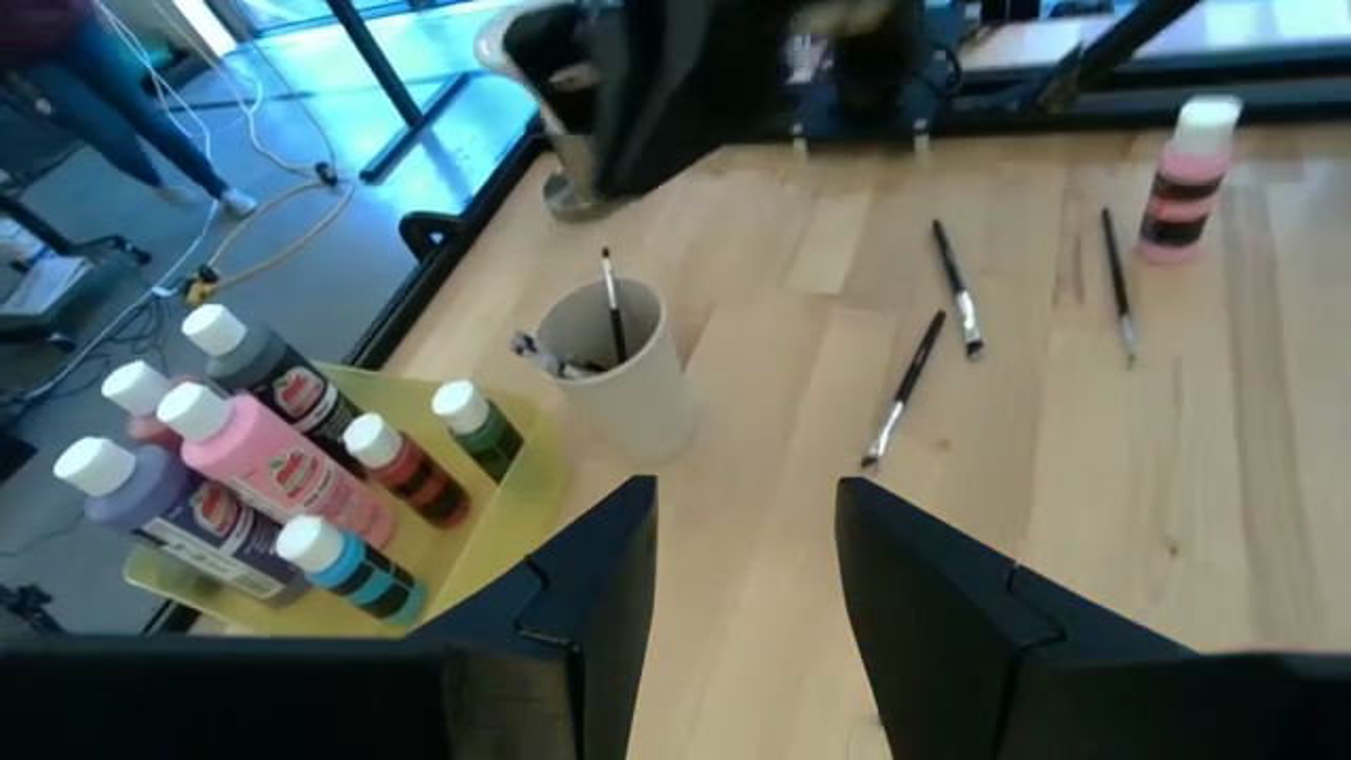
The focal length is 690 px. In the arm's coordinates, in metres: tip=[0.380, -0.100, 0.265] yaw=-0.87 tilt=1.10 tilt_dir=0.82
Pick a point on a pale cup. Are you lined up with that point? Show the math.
Pale cup: at (617, 376)
Going straight down, the gripper lands: below the image
Gap right in the image ≈ -0.087 m
Gap up in the image ≈ 0.193 m
Image right, in the arm's axes = (cos(yaw), sin(yaw)) = (cos(-0.87), sin(-0.87)) = (0.645, -0.764)
Image up, in the arm's axes = (-sin(yaw), cos(yaw)) = (0.764, 0.645)
Move = gap right * image right + gap up * image up = -0.087 * (0.645, -0.764) + 0.193 * (0.764, 0.645) = (0.091, 0.191) m
New position = tip + move = (0.380, -0.100) + (0.091, 0.191) = (0.471, 0.091) m
Distance to move = sqrt(0.091^2 + 0.191^2) = 0.212 m
Lined up (within 0.02 m)? 0.212 >= 0.02, so no
